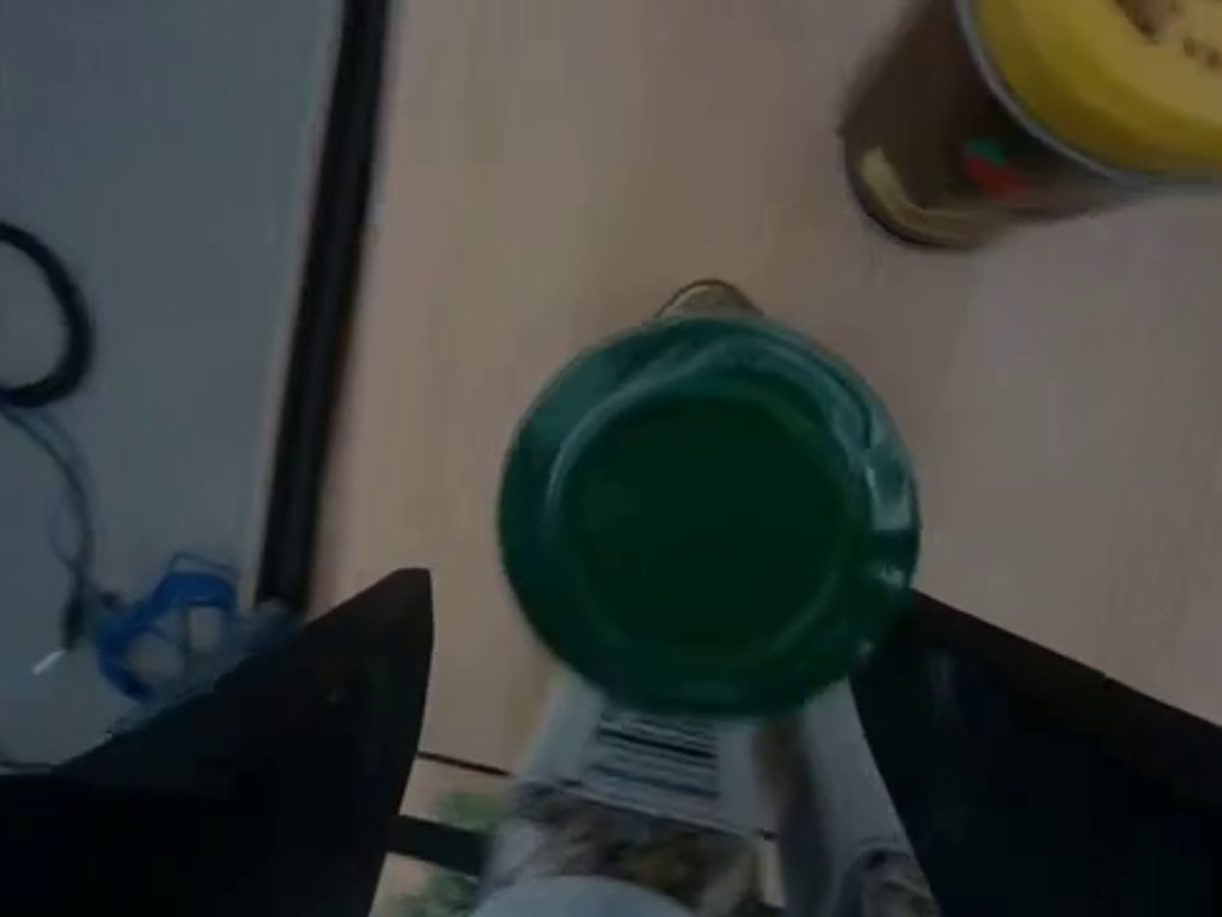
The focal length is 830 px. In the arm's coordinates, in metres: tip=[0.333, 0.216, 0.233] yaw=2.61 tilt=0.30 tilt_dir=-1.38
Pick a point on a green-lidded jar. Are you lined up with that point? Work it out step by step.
Green-lidded jar: pixel (706, 510)
Spot straight below the gripper: (641, 611)
Error right in the picture ~ 0.009 m
Error up in the picture ~ 0.019 m
Picture right, in the arm's axes = (cos(yaw), sin(yaw)) = (cos(2.61), sin(2.61)) = (-0.862, 0.507)
Picture up, in the arm's axes = (-sin(yaw), cos(yaw)) = (-0.507, -0.862)
Move = error right * picture right + error up * picture up = 0.009 * (-0.862, 0.507) + 0.019 * (-0.507, -0.862) = (-0.017, -0.012) m
Target = tip + move = (0.333, 0.216) + (-0.017, -0.012) = (0.316, 0.204) m
Distance to move = sqrt((-0.017)**2 + (-0.012)**2) = 0.021 m
Lined up (within 0.02 m)? 0.021 >= 0.02, so no
